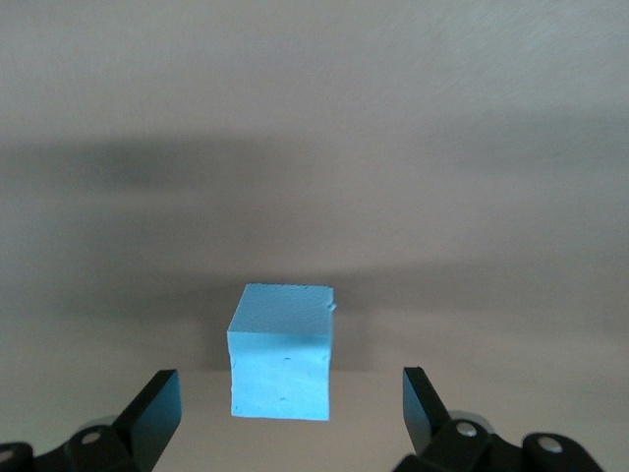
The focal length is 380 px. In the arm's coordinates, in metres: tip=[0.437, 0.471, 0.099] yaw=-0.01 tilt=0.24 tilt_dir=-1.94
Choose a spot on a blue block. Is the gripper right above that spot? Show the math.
Blue block: pixel (280, 328)
Spot straight below the gripper: (311, 275)
Error right in the picture ≈ -0.013 m
Error up in the picture ≈ -0.008 m
Picture right, in the arm's axes = (cos(yaw), sin(yaw)) = (cos(-0.01), sin(-0.01)) = (1.000, -0.010)
Picture up, in the arm's axes = (-sin(yaw), cos(yaw)) = (0.010, 1.000)
Move = error right · picture right + error up · picture up = -0.013 · (1.000, -0.010) + (-0.008) · (0.010, 1.000) = (-0.013, -0.008) m
Goal = tip + move = (0.437, 0.471) + (-0.013, -0.008) = (0.424, 0.463) m
Distance to move = √((-0.013)² + (-0.008)²) = 0.015 m
Lined up (within 0.02 m)? 0.015 < 0.02, so yes
